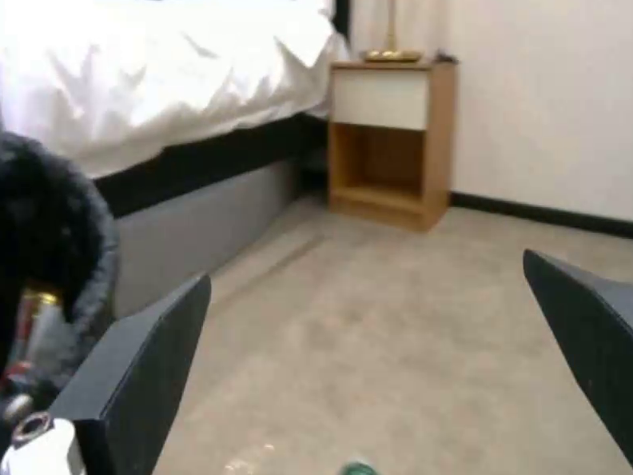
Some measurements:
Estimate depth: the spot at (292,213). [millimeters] around 1572 millimeters
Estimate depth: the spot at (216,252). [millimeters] around 1171 millimeters
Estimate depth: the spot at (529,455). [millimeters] around 613 millimeters
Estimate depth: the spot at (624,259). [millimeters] around 1181 millimeters
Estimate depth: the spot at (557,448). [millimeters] around 622 millimeters
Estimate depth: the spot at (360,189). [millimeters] around 1608 millimeters
